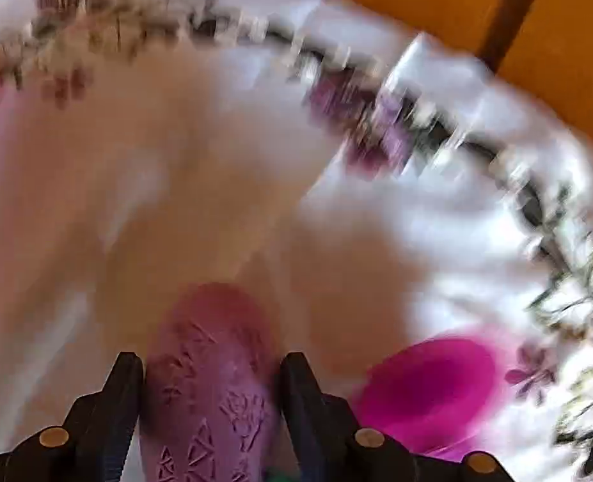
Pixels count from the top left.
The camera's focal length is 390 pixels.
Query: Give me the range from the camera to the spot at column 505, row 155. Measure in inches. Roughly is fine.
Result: 7
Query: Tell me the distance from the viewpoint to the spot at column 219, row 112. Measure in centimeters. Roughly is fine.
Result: 17
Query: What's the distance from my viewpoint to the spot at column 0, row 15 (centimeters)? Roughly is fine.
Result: 19
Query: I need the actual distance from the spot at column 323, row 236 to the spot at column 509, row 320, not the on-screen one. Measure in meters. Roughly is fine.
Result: 0.09
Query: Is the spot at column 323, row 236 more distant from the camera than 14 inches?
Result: no
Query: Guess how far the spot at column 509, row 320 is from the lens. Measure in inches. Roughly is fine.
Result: 6
